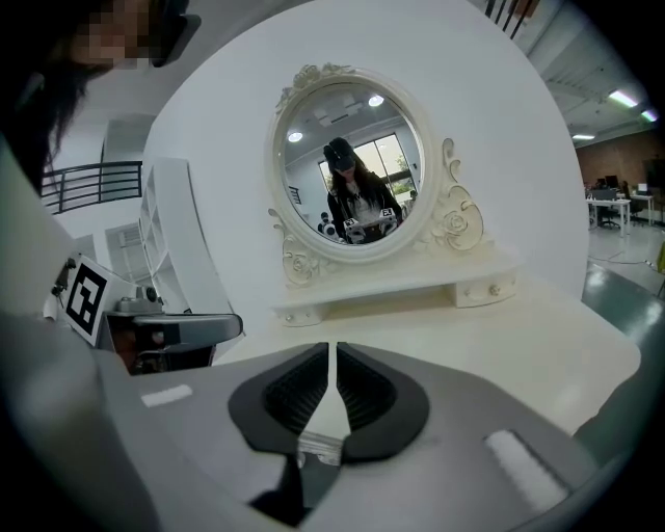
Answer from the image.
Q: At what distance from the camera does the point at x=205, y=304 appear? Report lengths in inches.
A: 30.7 inches
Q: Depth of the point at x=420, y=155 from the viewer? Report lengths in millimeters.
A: 345 millimeters
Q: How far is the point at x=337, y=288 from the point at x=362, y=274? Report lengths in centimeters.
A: 9.0 centimeters
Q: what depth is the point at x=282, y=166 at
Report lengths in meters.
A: 0.497 meters
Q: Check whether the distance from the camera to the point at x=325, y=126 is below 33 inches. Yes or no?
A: Yes
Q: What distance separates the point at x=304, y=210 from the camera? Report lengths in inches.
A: 20.8 inches
